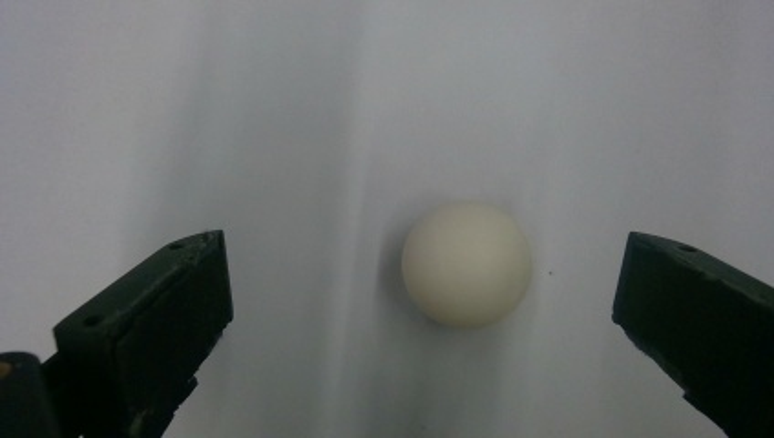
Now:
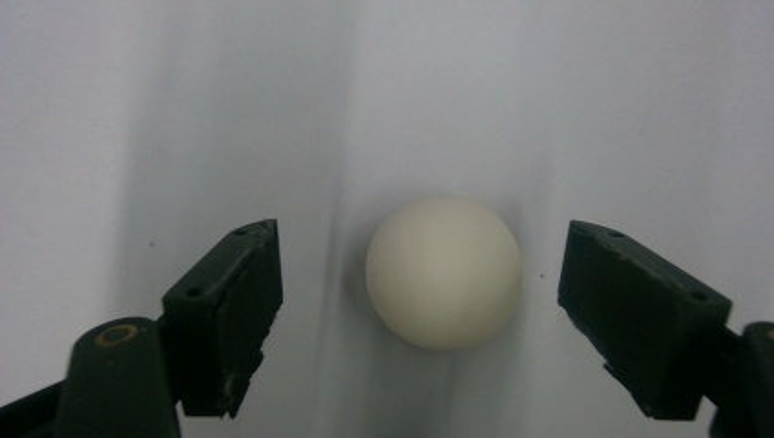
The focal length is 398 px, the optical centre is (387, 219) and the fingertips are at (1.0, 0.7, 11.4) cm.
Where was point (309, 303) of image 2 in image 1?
[338, 295]
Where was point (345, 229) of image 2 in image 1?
[374, 231]
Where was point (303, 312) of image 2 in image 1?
[331, 304]
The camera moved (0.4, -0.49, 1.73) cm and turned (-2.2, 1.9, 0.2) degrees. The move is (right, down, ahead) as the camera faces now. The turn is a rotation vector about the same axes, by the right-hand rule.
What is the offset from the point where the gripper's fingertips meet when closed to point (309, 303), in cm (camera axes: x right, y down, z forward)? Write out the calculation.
Match in image 1: (338, 295)
Lens distortion: small
With the camera's turn undone = (338, 295) rotated by (2.2, -1.9, -0.2) degrees = (325, 280)
Shift in y = 280 - 303 = -23 px
Pixels from centre = 280 - 219 = 61 px
Depth = (focal length * move down - pixels from centre * move ahead) / shift = (398 * (-0.49) - 61 * 1.73) / (-23) = (-195.02 - 105.53) / (-23) = -300.55 / (-23) = 13.1 cm
Right of the camera = (x - centre x) * depth / focal length = (309 - 387) * 13.1 / 398 = -2.6 cm
Down from the camera = (y - centre y) * depth / focal length = (303 - 219) * 13.1 / 398 = 2.8 cm
From the fingertips = (right, down, depth) - fingertips = (-2.6, 2.8, 13.1) - (1.0, 0.7, 11.4) = (-3.6, 2.1, 1.7) cm
Would the fingertips close on that exact spot? no
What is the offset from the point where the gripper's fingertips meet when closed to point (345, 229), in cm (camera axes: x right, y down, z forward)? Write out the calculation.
Match in image 1: (374, 231)
Lens distortion: small
With the camera's turn undone = (374, 231) rotated by (2.2, -1.9, -0.2) degrees = (361, 216)
Shift in x = 361 - 345 = 16 px
Pixels from centre = 361 - 387 = -26 px
Depth = (focal length * move right - pixels from centre * move ahead) / shift = (398 * 0.4 - (-26) * 1.73) / 16 = (159.2 - (-44.98)) / 16 = 204.18 / 16 = 12.8 cm
Right of the camera = (x - centre x) * depth / focal length = (345 - 387) * 12.8 / 398 = -1.4 cm
Down from the camera = (y - centre y) * depth / focal length = (229 - 219) * 12.8 / 398 = 0.3 cm
From the fingertips = (right, down, depth) - fingertips = (-1.4, 0.3, 12.8) - (1.0, 0.7, 11.4) = (-2.4, -0.4, 1.4) cm
Would the fingertips close on that exact spot? no
